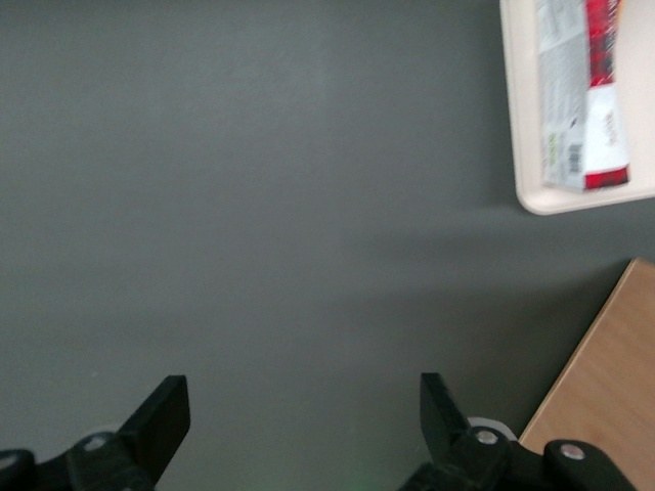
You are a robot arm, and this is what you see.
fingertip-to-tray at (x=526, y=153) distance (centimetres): 40.7
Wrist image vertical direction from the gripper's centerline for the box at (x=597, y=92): up
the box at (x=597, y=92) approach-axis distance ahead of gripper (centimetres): 21.8
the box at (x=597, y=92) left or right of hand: right
